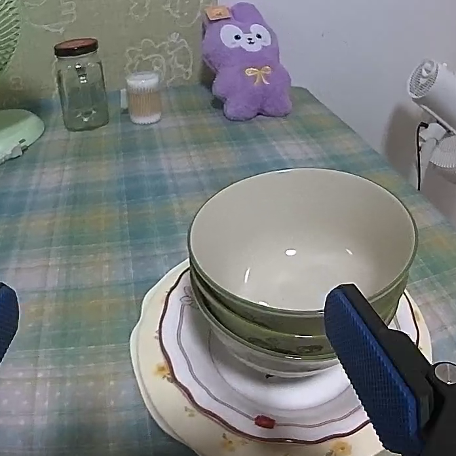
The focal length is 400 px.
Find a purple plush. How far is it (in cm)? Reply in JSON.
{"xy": [240, 47], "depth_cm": 63.7}
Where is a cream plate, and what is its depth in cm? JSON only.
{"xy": [269, 455], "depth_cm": 17.5}
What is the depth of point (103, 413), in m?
0.24
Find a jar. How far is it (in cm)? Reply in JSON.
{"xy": [80, 71], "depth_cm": 59.1}
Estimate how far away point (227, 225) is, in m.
0.24
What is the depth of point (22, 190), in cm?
50.1
